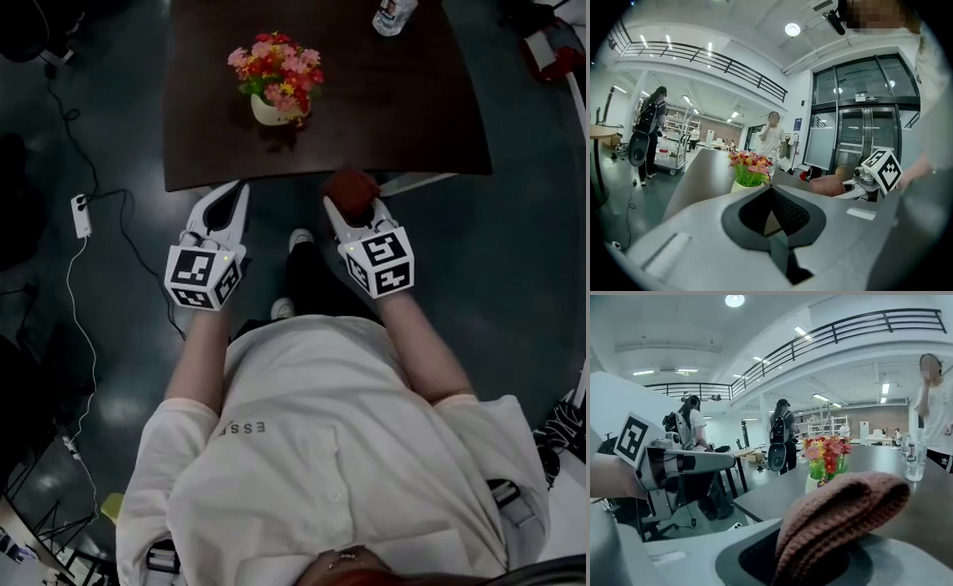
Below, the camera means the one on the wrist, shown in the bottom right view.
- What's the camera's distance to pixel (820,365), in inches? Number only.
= 95.2
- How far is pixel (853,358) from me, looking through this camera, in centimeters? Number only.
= 184.7
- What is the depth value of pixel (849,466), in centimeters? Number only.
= 50.1
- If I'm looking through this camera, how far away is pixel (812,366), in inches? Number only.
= 100.9
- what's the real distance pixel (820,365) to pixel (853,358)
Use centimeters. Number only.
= 76.5
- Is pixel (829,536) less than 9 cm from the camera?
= Yep.
